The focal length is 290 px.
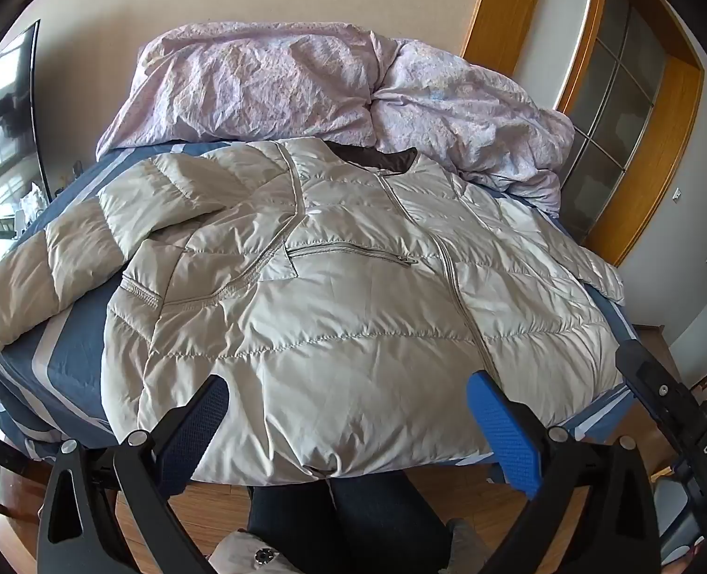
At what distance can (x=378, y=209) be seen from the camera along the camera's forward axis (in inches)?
12.75

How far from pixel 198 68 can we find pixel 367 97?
0.376 metres

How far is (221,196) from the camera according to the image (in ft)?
0.986

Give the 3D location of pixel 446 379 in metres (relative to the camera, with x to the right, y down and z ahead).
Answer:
(0.063, 0.063, 0.181)

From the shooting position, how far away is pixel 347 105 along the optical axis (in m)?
0.500

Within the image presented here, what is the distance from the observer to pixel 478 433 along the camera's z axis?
0.171m

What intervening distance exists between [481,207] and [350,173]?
0.247 metres

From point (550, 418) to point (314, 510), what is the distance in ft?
1.120

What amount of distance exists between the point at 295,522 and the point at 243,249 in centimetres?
36.2

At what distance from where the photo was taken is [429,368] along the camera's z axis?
0.596 ft

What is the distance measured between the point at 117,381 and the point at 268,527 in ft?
0.986

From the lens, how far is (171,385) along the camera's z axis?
15.0 cm

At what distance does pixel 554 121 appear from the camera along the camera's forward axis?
58.1cm

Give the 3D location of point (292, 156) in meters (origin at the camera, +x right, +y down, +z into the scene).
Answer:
(-0.100, -0.217, 0.434)

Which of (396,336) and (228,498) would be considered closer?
(396,336)

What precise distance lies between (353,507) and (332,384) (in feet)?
1.035

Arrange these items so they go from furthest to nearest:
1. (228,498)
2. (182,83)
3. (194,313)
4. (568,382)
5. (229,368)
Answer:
(228,498)
(182,83)
(568,382)
(194,313)
(229,368)

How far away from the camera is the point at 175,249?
0.224 m

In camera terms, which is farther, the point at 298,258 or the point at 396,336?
the point at 298,258

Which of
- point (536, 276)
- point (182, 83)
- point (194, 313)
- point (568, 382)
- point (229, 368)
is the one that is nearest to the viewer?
point (229, 368)

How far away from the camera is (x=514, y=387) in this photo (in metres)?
0.206

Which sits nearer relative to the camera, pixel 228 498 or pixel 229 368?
pixel 229 368

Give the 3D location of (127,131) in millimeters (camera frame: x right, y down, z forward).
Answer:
(-488, -343, 406)
